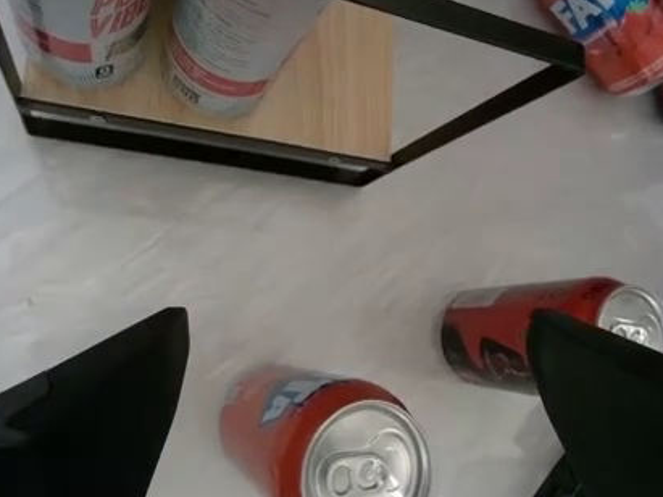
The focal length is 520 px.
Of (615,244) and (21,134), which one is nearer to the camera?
(21,134)

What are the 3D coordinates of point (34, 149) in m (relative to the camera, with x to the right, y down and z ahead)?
(-0.159, -0.053, 0.270)

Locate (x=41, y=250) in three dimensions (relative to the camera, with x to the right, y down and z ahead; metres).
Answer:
(-0.152, 0.001, 0.265)

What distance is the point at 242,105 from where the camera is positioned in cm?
25.0

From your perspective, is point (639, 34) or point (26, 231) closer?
point (26, 231)

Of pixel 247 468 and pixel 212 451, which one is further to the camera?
pixel 212 451

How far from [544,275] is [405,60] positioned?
190 mm

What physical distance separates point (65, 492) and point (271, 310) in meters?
0.249

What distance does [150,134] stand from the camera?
11.06 inches

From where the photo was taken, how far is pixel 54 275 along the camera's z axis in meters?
0.266

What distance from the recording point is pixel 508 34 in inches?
6.73

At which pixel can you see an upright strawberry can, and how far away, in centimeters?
[325, 459], 18.5 centimeters

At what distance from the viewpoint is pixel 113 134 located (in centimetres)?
27.7

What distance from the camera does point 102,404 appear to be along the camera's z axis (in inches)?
2.76

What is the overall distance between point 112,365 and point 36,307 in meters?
0.221

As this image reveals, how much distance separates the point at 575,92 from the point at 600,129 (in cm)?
3.9

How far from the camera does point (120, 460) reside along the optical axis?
0.076 metres

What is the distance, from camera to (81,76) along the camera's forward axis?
0.224 meters
